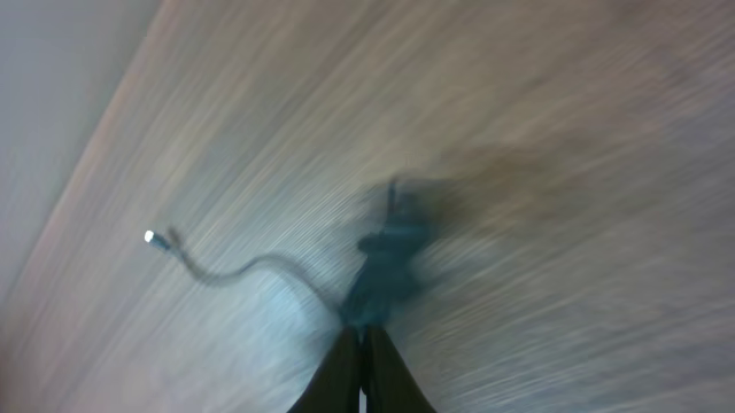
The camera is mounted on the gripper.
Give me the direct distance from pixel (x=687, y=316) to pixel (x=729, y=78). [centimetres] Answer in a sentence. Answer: The real-world distance between pixel (x=687, y=316) and pixel (x=729, y=78) is approximately 9.4 cm.
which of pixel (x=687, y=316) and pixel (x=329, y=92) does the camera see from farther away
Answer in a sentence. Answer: Ranking pixel (x=687, y=316) and pixel (x=329, y=92) by depth, the farther comes out as pixel (x=329, y=92).
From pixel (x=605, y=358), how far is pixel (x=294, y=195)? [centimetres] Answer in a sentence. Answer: The actual distance between pixel (x=605, y=358) and pixel (x=294, y=195) is close to 20.4 cm.
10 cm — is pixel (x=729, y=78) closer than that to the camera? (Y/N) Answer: N
